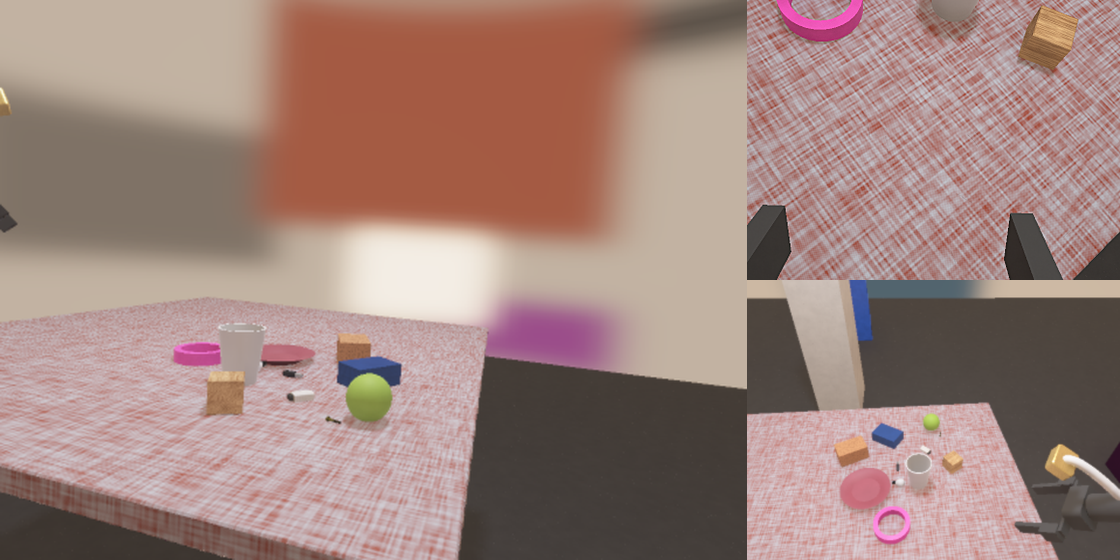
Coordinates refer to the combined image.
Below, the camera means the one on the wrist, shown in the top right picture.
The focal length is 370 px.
Determine whether the surface at (995, 16) or the surface at (917, 236) is closer to the camera. the surface at (917, 236)
The surface at (995, 16) is how far from the block located at (1049, 38), in m? 0.092 m
So how far away from us is the block located at (1049, 38) in this picture, in m? 0.437 m
Estimate the distance from the camera to the surface at (799, 13). (in m) 0.450 m
Checking: how far is the surface at (755, 38) from my camera right now, in m? 0.429 m
